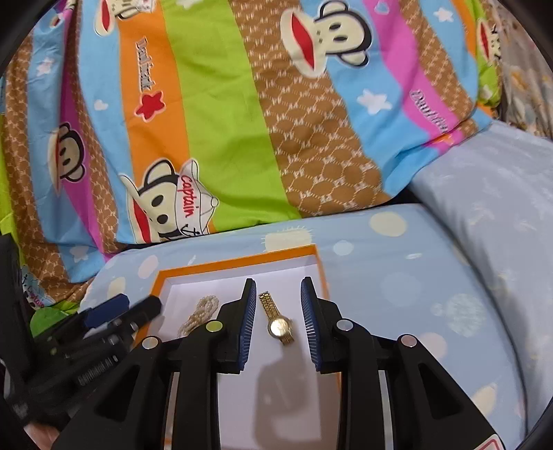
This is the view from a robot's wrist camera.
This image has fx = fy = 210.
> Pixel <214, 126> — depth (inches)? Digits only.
13.2
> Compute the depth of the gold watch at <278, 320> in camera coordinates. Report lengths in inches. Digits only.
7.5
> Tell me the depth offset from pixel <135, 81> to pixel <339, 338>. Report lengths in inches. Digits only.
-8.8
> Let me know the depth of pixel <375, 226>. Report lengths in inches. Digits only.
10.4
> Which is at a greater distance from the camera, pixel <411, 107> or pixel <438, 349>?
pixel <411, 107>
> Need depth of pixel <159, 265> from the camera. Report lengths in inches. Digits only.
12.2
